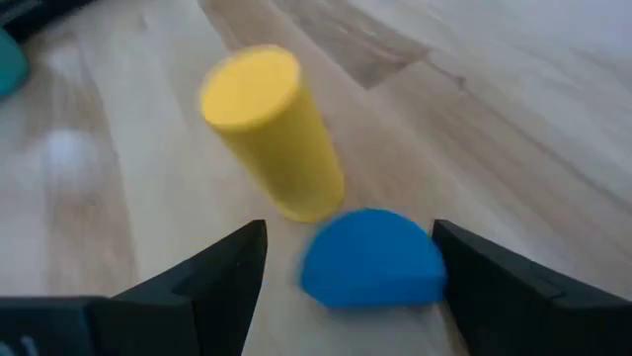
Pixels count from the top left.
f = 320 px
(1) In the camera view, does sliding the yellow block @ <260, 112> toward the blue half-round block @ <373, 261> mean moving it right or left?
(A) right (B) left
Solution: (A)
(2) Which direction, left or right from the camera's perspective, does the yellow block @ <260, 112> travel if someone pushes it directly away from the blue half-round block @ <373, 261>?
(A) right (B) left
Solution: (B)
